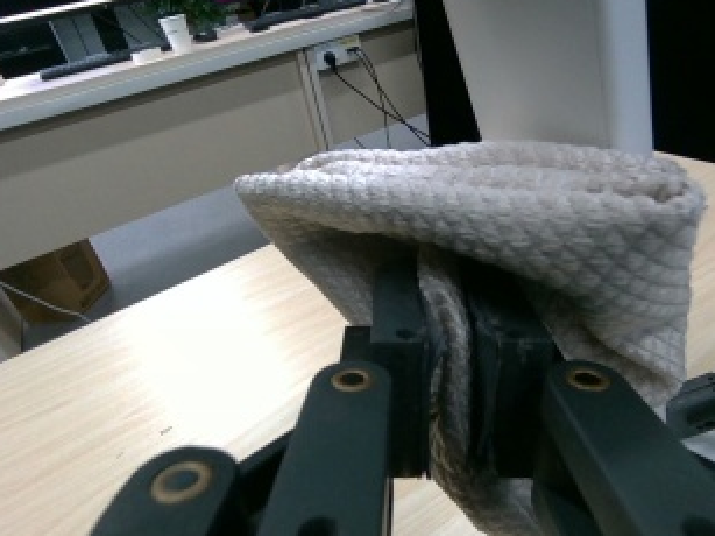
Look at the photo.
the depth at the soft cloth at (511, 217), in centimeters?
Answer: 7.7cm
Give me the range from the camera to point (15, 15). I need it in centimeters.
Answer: 165.7cm
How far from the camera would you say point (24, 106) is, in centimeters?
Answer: 137.7cm
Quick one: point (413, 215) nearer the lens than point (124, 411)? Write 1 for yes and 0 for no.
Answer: 1
